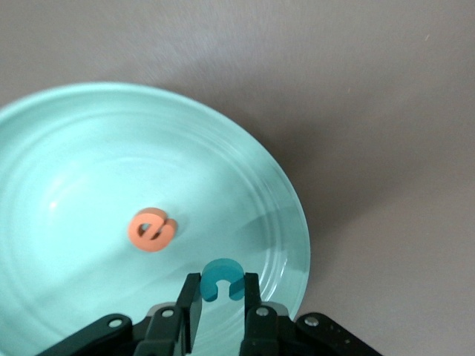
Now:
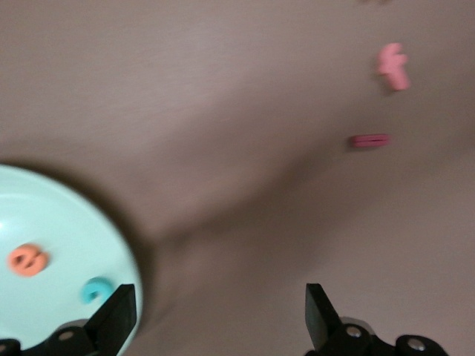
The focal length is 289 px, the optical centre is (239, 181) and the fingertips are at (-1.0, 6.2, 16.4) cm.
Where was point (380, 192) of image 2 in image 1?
out of view
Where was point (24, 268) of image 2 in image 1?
[149, 241]
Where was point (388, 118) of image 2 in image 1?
out of view
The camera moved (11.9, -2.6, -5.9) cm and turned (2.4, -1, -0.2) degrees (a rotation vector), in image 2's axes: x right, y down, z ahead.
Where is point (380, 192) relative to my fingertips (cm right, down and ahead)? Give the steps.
Same point in image 1: out of view, so can't triangulate
Estimated depth ~ 23.7 cm
Right of the camera = (x - centre x) * depth / focal length = (380 - 239) * 23.7 / 289 = 11.6 cm
Down from the camera = (y - centre y) * depth / focal length = (192 - 181) * 23.7 / 289 = 0.9 cm
From the fingertips = (right, down, depth) - fingertips = (11.6, 0.9, 23.7) - (-1.0, 6.2, 16.4) = (12.6, -5.3, 7.3) cm
Between the fingers? no
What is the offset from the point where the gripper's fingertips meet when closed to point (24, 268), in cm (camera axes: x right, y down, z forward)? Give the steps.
Same point in image 1: (149, 241)
Lens distortion: small
With the camera's turn undone = (149, 241) rotated by (-2.4, 1, 0.2) degrees = (153, 253)
Parallax in x = 153 - 24 = 129 px
Pixels from centre = 153 - 239 = -86 px
Depth = (focal length * move right - pixels from centre * move ahead) / parallax = (289 * 11.9 - (-86) * (-5.9)) / 129 = (3439.1 - 507.4) / 129 = 2931.7 / 129 = 22.7 cm
Right of the camera ~ -17.1 cm
Down from the camera ~ 7.0 cm
From the fingertips = (right, down, depth) - fingertips = (-17.1, 7.0, 22.7) - (-1.0, 6.2, 16.4) = (-16.1, 0.8, 6.3) cm
Between the fingers? no
